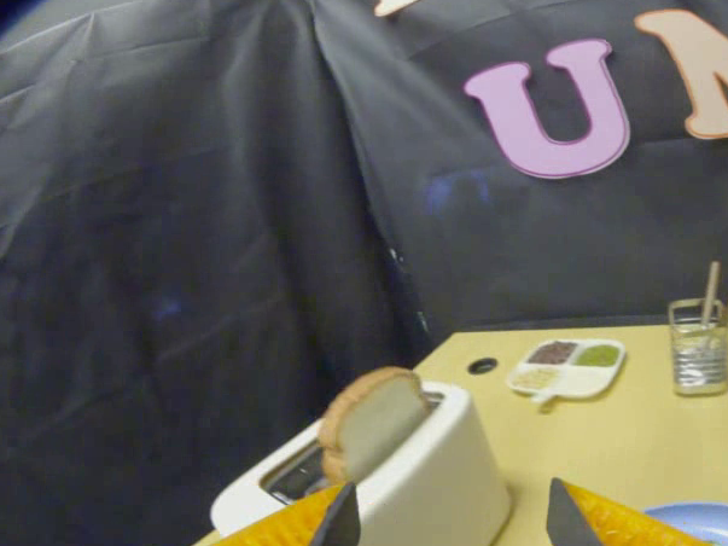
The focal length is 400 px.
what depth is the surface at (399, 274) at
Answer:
99.7 cm
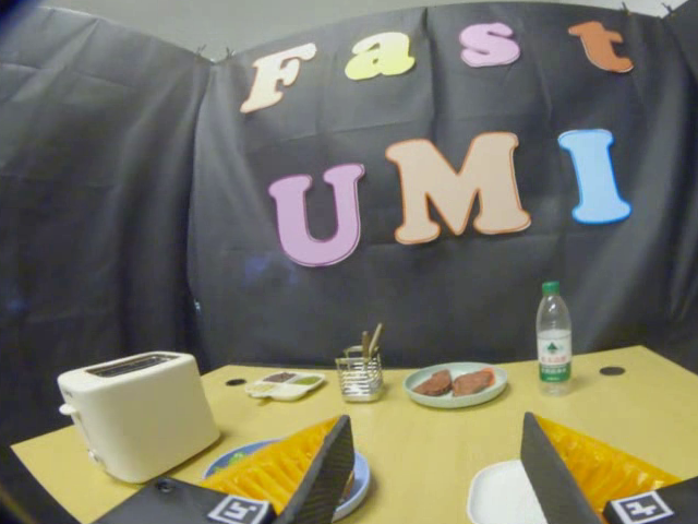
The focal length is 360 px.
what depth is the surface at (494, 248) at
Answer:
85.8 cm
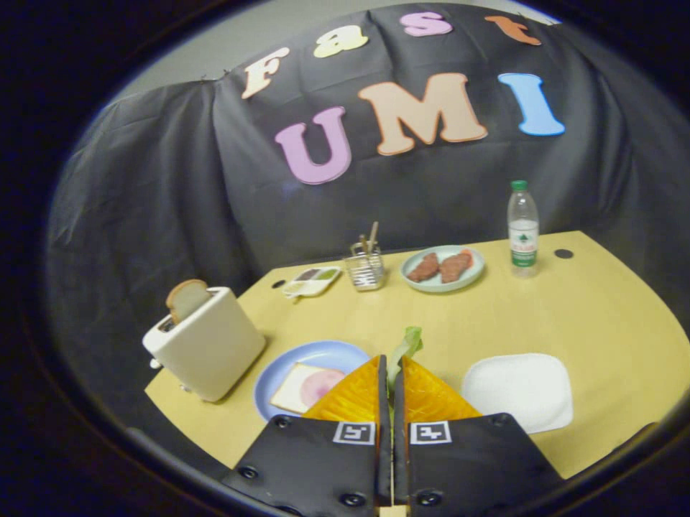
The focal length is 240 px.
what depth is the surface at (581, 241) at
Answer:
42.6 cm
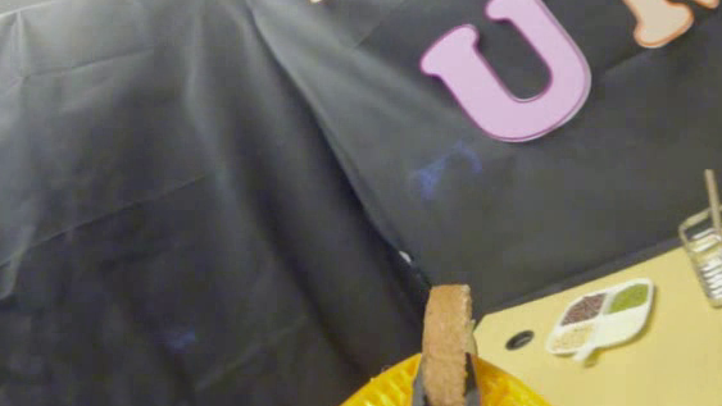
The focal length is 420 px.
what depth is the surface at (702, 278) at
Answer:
38.0 cm
